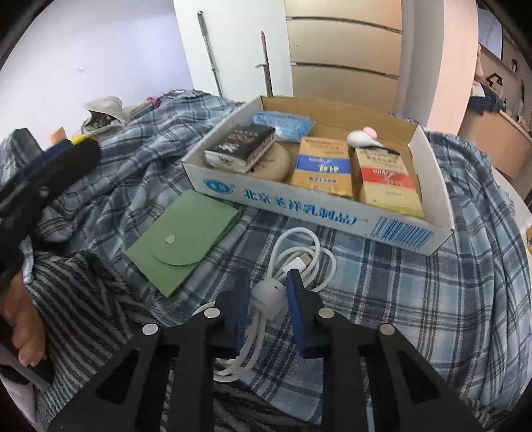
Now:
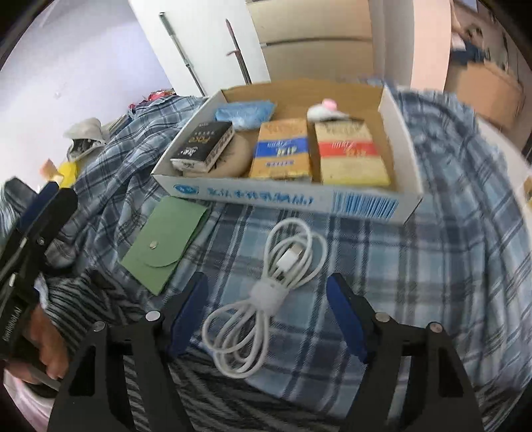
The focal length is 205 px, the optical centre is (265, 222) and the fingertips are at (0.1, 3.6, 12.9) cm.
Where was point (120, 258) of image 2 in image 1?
[126, 246]
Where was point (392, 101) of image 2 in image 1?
[426, 139]
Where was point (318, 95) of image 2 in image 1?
[358, 122]
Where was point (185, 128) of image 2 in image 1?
[223, 124]
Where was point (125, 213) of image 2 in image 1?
[139, 199]
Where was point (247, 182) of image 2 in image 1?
[293, 190]
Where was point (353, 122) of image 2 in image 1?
[390, 153]
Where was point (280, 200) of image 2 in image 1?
[323, 216]
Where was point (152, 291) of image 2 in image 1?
[161, 291]
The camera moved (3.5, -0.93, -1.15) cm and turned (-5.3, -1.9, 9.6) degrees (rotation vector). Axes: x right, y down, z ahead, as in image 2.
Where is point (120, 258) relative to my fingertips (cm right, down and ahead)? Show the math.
Match in image 1: (126, 246)
Lens distortion: too large to triangulate
Depth by eye: about 17.9 cm
Right of the camera: about -15.6 cm
Down from the camera: about 3.9 cm
From the fingertips = (right, down, depth) - fingertips = (-15.6, 3.9, 17.9) - (0.1, 3.6, 12.9) = (-15.7, 0.3, 5.0) cm
Would closing now pinch that exact spot? no
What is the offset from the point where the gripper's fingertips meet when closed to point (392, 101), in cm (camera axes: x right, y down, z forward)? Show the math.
Match in image 1: (426, 139)
Lens distortion: too large to triangulate
Depth by eye: about 16.6 cm
Right of the camera: about 14.2 cm
Down from the camera: about -13.5 cm
From the fingertips = (right, down, depth) - fingertips = (14.2, -13.5, 16.6) - (0.1, 3.6, 12.9) = (14.1, -17.1, 3.7) cm
Would closing now pinch that exact spot? no
